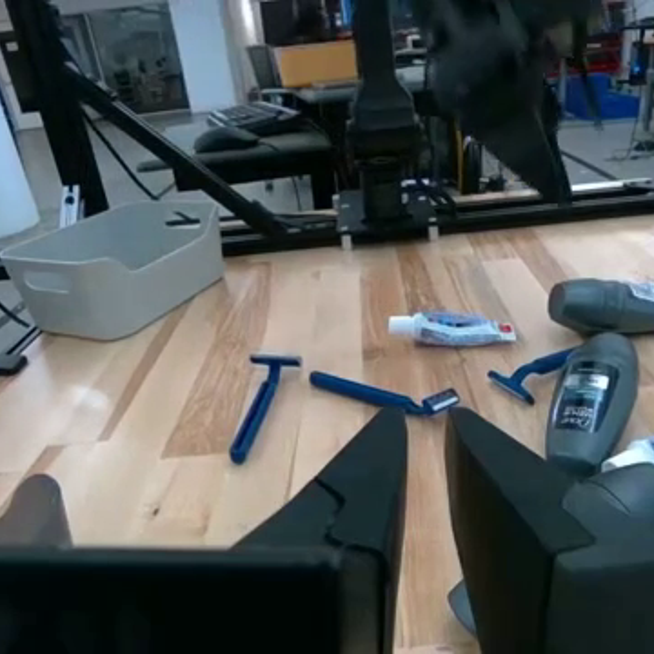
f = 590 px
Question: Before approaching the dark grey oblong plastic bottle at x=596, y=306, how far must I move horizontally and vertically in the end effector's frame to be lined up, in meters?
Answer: Right 0.16 meters and down 0.09 meters.

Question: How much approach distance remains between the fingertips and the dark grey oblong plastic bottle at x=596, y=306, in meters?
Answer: 0.33 meters.

